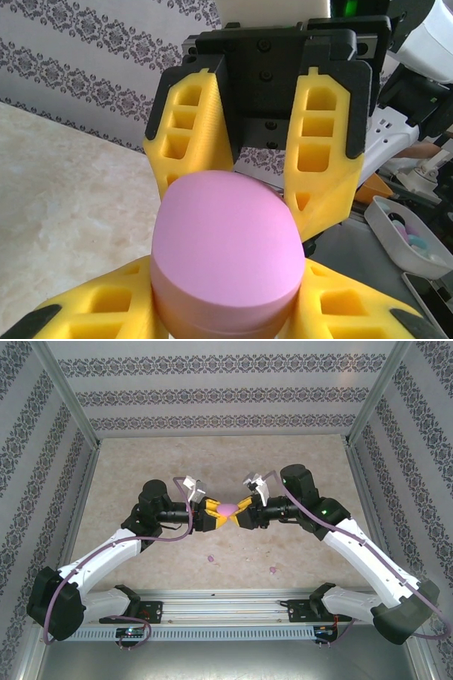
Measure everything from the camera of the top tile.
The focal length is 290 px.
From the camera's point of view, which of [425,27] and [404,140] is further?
[404,140]

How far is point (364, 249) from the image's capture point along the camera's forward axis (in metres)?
0.72

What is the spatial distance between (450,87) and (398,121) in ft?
0.23

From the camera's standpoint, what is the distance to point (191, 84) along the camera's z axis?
12.5 cm

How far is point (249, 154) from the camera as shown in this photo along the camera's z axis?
2.485 ft

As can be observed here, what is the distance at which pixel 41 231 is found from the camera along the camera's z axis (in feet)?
1.32

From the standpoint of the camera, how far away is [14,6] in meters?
0.59

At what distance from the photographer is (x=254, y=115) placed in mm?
161

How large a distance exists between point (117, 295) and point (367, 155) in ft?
1.32

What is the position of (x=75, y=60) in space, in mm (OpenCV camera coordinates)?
(-338, -243, 644)

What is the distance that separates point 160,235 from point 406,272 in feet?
2.68

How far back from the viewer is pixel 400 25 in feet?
0.69

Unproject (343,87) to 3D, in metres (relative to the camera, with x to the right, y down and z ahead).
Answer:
(0.042, -0.030, 0.106)

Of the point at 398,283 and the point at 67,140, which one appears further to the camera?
the point at 398,283

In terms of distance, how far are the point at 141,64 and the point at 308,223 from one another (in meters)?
0.64

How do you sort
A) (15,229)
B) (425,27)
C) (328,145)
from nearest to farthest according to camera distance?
(328,145)
(425,27)
(15,229)

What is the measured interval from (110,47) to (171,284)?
2.235 ft

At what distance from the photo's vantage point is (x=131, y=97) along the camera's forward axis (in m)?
0.68

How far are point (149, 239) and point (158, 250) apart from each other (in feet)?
1.41

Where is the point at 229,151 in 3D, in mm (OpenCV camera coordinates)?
(2, -10, 157)

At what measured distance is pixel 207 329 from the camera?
2.44 inches

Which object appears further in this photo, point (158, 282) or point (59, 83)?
point (59, 83)

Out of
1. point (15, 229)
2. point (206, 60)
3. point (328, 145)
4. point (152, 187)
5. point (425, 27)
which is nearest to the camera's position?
point (328, 145)
